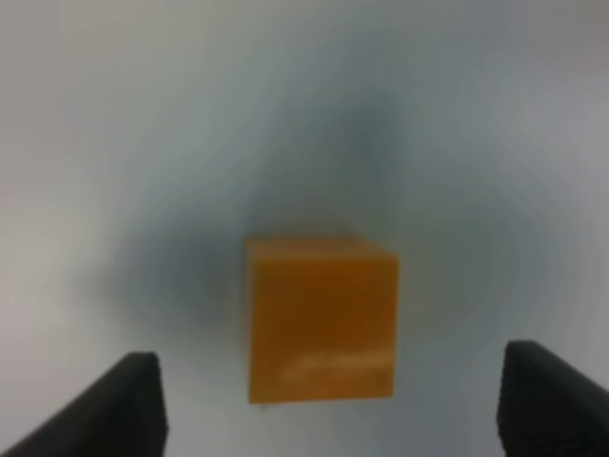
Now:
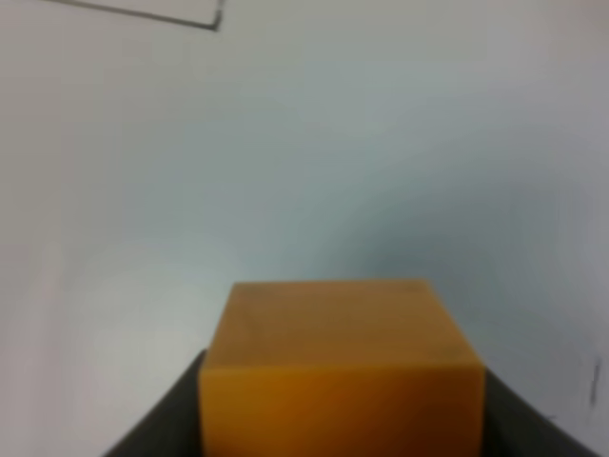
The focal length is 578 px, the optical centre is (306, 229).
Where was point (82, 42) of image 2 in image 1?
out of view
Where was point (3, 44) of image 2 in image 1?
out of view
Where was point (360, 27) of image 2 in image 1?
out of view
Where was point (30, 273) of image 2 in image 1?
out of view
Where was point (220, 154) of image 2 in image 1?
out of view
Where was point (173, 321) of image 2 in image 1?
out of view
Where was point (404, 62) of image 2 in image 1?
out of view
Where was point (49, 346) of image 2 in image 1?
out of view
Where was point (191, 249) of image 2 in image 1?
out of view
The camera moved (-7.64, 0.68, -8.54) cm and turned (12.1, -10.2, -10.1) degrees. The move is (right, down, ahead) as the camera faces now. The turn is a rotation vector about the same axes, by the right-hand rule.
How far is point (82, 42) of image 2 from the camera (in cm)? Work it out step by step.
In image 1: out of view, so can't triangulate
Depth ≈ 27.9 cm
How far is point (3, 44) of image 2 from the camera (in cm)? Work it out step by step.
In image 1: out of view, so can't triangulate
Depth ≈ 27.8 cm
